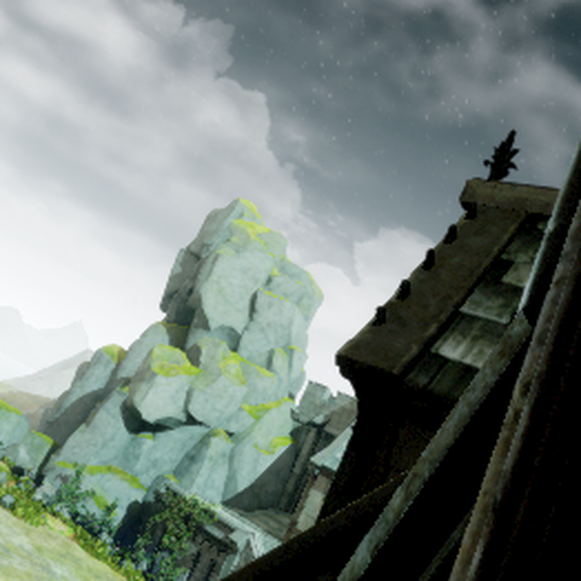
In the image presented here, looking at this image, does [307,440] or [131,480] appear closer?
[131,480]

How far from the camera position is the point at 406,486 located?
206 centimetres

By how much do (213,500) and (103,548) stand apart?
861 cm

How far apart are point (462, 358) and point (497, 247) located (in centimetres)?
179

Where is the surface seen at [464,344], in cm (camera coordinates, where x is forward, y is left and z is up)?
(742, -181, -52)

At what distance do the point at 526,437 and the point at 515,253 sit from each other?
8.05 m

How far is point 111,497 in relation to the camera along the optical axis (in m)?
37.2

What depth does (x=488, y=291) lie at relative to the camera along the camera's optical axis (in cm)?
796

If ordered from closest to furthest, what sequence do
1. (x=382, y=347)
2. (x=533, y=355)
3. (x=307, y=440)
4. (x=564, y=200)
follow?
(x=533, y=355), (x=564, y=200), (x=382, y=347), (x=307, y=440)

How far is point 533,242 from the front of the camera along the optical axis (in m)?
8.44

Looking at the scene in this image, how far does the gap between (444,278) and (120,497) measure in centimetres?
3234

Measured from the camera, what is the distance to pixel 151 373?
38160 mm

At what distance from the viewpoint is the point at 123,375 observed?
4368 centimetres

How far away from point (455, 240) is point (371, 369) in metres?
2.32

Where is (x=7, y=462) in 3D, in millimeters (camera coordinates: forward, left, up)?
(35446, 13303, -7880)

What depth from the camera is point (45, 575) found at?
2534cm

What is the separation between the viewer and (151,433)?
39215 mm

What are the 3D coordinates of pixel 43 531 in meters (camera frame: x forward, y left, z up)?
(28.51, 9.22, -8.82)

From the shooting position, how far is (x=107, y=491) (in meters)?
37.2

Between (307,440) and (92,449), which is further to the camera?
(307,440)

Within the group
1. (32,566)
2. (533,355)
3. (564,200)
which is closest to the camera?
(533,355)

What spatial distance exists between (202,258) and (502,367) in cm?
4537

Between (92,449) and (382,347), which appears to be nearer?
(382,347)
